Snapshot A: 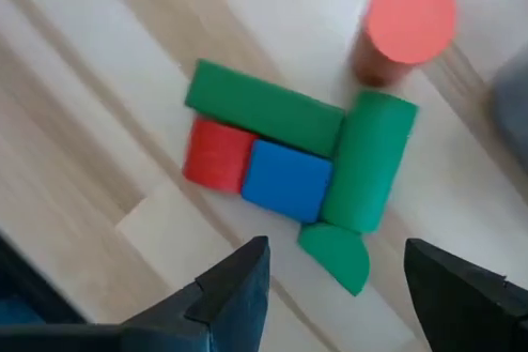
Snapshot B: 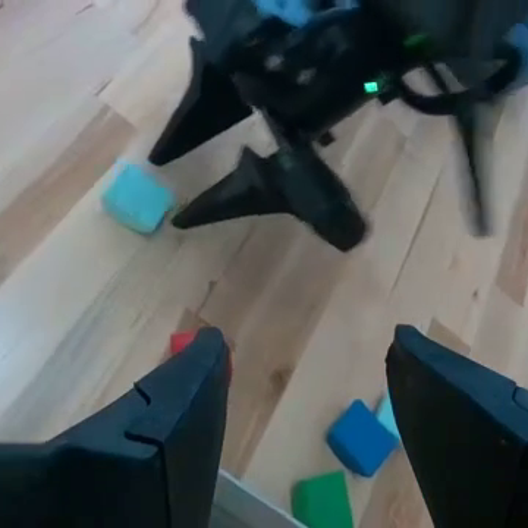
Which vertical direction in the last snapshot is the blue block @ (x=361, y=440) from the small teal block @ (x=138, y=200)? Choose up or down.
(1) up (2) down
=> 2
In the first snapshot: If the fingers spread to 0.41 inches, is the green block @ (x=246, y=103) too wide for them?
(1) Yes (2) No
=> 1
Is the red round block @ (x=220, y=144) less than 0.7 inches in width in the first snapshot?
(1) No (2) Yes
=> 1
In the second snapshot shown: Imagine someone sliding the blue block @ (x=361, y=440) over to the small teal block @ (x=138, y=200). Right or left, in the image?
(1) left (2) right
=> 1
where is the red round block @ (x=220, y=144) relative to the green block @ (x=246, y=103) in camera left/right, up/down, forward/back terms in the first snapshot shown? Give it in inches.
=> left: 0.5 inches, down: 0.8 inches and back: 0.1 inches
